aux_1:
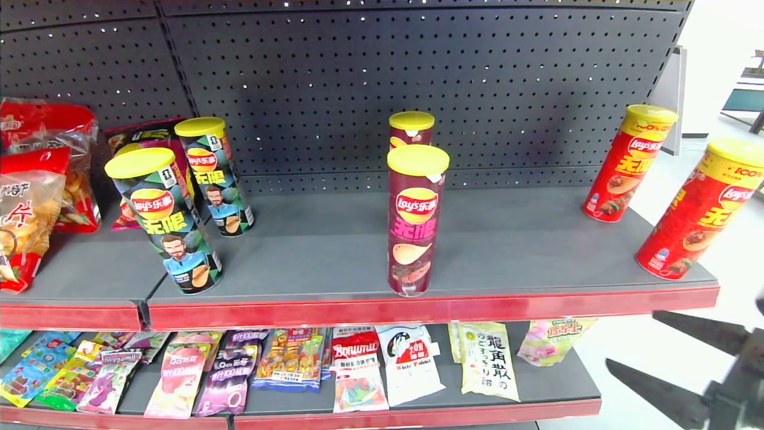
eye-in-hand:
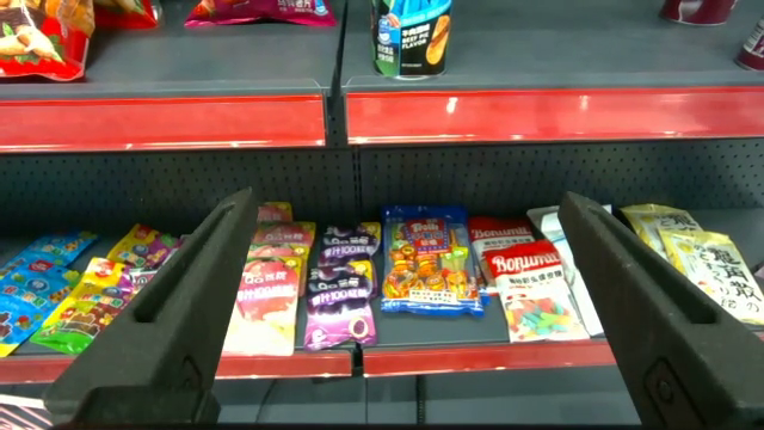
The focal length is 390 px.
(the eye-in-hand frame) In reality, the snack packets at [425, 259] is 15.2 cm wide.
